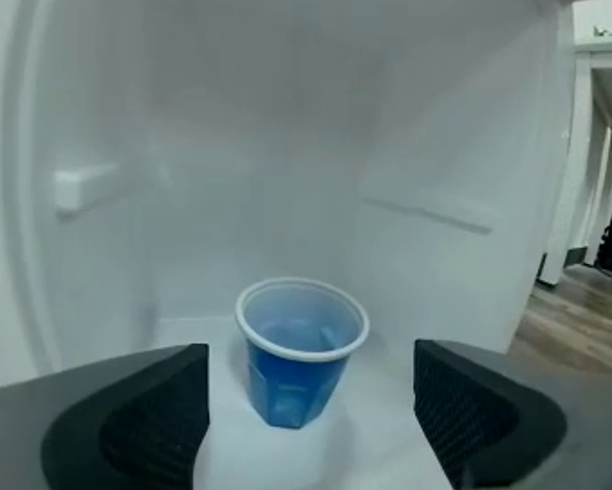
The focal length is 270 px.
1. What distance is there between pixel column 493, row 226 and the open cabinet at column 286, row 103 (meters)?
0.186
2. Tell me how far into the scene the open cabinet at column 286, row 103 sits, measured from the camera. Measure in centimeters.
21.0
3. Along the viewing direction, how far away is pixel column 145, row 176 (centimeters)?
18.8
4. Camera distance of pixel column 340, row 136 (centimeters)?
23.9
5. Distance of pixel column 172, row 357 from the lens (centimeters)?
7.9
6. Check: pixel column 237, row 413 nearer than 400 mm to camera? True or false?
true
